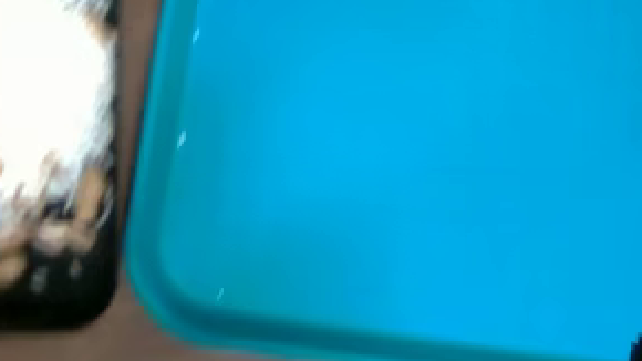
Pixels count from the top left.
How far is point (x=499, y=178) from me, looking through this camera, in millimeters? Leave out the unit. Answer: 373
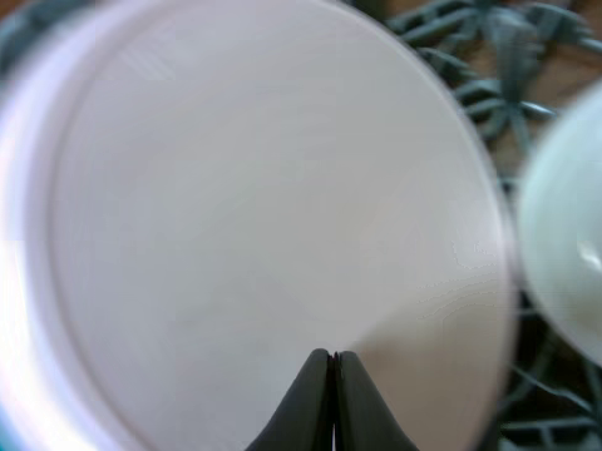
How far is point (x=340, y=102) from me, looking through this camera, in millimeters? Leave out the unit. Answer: 124
